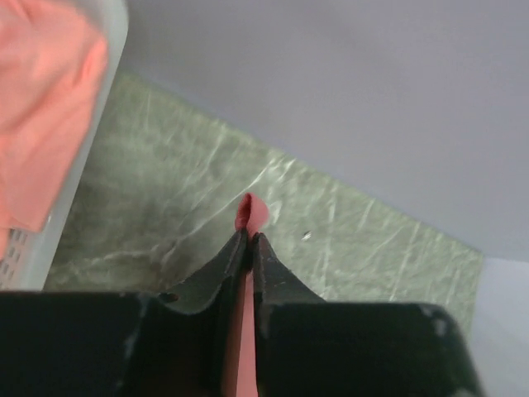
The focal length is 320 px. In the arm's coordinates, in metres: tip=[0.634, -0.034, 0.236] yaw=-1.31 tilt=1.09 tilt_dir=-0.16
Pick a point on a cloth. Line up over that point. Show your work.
Cloth: at (54, 54)
Where the gripper would land: (131, 227)
Error right in the picture ≈ -0.076 m
Error up in the picture ≈ 0.092 m
Picture right, in the arm's axes = (cos(yaw), sin(yaw)) = (cos(-1.31), sin(-1.31)) = (0.258, -0.966)
Picture up, in the arm's axes = (-sin(yaw), cos(yaw)) = (0.966, 0.258)
Move = error right · picture right + error up · picture up = -0.076 · (0.258, -0.966) + 0.092 · (0.966, 0.258) = (0.069, 0.097) m
Target = tip + move = (0.634, -0.034) + (0.069, 0.097) = (0.703, 0.063) m
Length of the move = √(0.069² + 0.097²) = 0.119 m
Lined up already (within 0.02 m)? 0.119 ≥ 0.02, so no
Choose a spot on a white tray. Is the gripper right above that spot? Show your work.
White tray: at (25, 266)
Where the gripper would land: (131, 227)
Error right in the picture ≈ -0.083 m
Error up in the picture ≈ -0.018 m
Picture right, in the arm's axes = (cos(yaw), sin(yaw)) = (cos(-1.31), sin(-1.31)) = (0.258, -0.966)
Picture up, in the arm's axes = (-sin(yaw), cos(yaw)) = (0.966, 0.258)
Move = error right · picture right + error up · picture up = -0.083 · (0.258, -0.966) + (-0.018) · (0.966, 0.258) = (-0.039, 0.076) m
Target = tip + move = (0.634, -0.034) + (-0.039, 0.076) = (0.595, 0.042) m
Length of the move = √((-0.039)² + 0.076²) = 0.085 m
Lined up (within 0.02 m)? 0.085 ≥ 0.02, so no
